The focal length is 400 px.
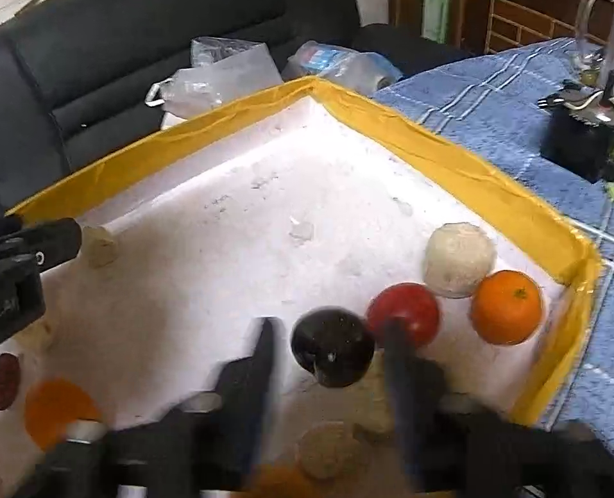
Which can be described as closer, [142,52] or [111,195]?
[111,195]

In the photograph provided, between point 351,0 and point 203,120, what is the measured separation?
1.02 metres

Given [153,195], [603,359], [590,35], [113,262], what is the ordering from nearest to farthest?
[603,359], [113,262], [153,195], [590,35]

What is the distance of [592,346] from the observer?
0.528 ft

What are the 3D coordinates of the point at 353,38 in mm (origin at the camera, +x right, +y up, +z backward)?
(128, 607, -1019)

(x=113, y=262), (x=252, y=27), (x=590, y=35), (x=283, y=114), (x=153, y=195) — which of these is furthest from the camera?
(x=252, y=27)

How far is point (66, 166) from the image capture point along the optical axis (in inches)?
27.69

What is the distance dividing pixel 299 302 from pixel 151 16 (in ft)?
2.69

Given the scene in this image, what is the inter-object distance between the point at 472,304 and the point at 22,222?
223mm

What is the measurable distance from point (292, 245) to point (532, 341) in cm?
13.3

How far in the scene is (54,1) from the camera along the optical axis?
603 mm

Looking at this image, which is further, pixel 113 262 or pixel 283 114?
pixel 283 114

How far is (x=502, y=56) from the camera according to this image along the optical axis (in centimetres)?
37.4

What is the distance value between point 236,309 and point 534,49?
47.4cm

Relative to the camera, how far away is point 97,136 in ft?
2.37

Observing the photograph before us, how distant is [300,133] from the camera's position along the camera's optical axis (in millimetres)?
273

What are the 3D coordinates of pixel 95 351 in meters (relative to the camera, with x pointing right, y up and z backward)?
(-0.104, -0.051, -0.170)

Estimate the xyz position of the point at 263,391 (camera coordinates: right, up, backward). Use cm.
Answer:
(-1.0, -3.2, -8.4)

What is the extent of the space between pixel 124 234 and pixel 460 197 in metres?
0.20

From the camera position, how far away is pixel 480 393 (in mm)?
152

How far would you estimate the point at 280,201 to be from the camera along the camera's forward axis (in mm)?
234

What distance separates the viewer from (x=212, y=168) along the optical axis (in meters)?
0.25

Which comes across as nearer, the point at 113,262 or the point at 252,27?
the point at 113,262
